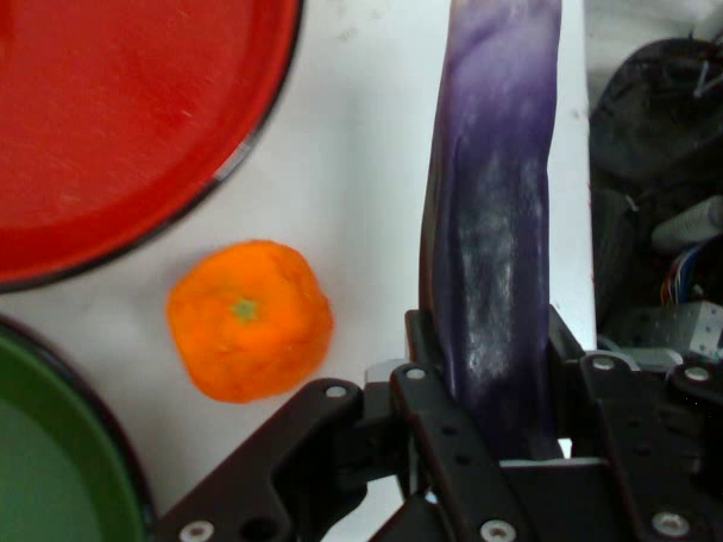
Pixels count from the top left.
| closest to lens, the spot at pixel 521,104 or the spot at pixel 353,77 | The spot at pixel 521,104 |
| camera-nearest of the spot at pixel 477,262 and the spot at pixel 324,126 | The spot at pixel 477,262 |
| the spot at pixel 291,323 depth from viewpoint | 25.2 cm |
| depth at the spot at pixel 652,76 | 67.1 cm |
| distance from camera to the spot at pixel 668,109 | 67.4 cm |
